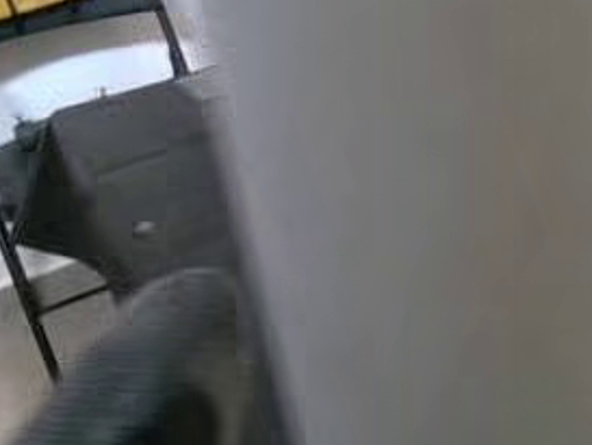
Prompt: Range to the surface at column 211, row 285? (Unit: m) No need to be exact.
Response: 0.09

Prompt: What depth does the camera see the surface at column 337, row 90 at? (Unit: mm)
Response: 56

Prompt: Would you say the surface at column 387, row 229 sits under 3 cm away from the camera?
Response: no

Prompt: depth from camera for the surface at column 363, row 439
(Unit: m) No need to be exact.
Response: 0.06

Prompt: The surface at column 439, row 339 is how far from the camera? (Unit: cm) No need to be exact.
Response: 6

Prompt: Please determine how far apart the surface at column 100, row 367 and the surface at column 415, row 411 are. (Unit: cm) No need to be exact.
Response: 3

